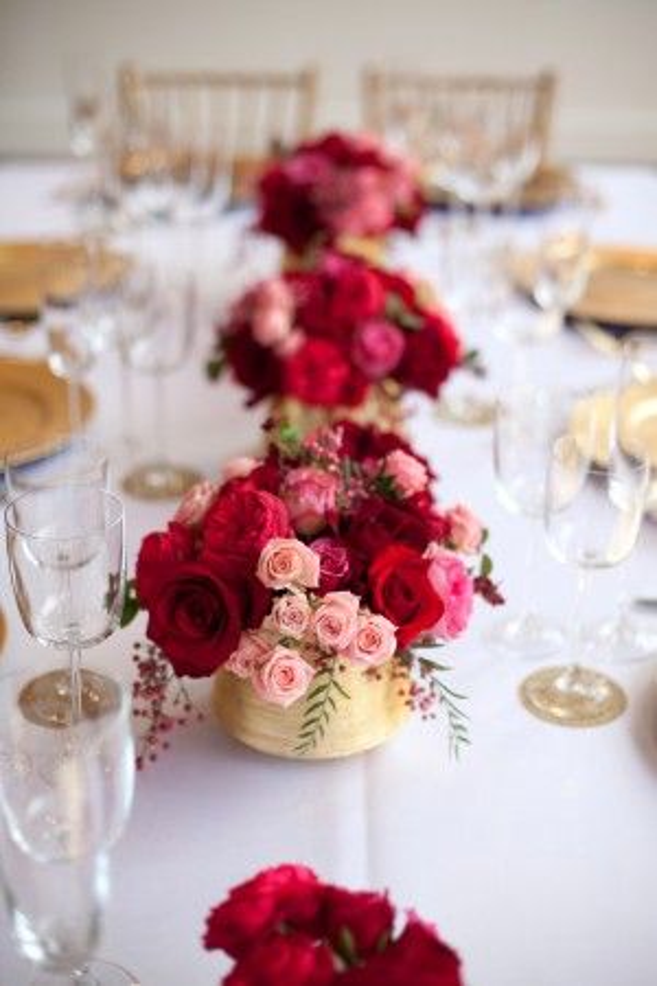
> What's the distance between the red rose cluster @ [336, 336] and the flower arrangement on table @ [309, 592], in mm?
About 515 millimetres
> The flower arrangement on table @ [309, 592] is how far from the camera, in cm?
About 133.5 centimetres
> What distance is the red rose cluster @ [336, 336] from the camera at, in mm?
About 1802 millimetres
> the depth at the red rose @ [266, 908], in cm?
About 107.4 centimetres
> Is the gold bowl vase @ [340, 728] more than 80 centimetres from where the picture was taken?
Yes
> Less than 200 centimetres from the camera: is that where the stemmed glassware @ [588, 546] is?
Yes
